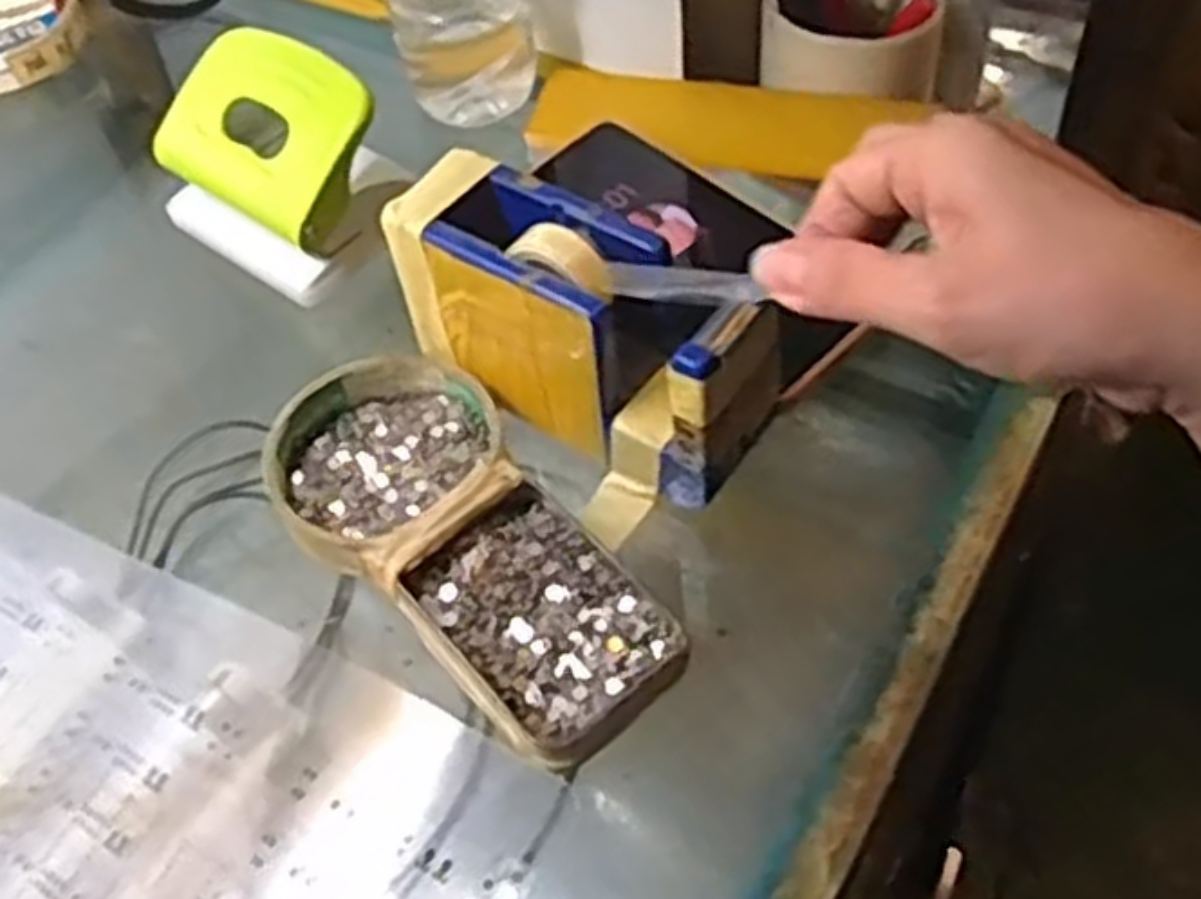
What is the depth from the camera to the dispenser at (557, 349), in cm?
43.3
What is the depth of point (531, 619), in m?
0.391
